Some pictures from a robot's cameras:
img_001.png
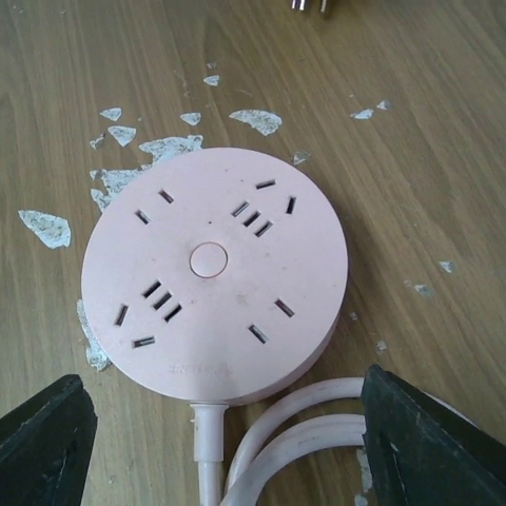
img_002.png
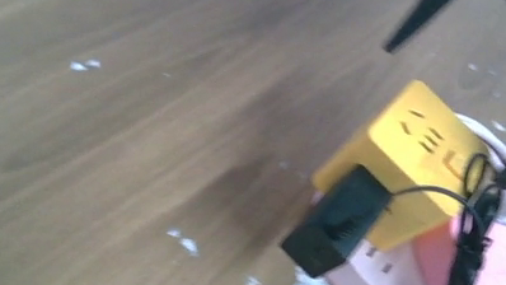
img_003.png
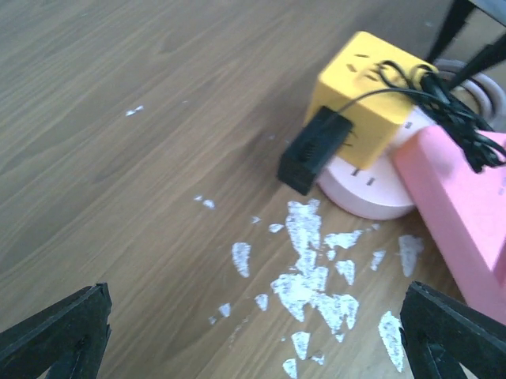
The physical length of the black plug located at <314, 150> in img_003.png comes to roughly 5.7 centimeters.
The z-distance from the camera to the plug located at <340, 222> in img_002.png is 23.0 centimeters.
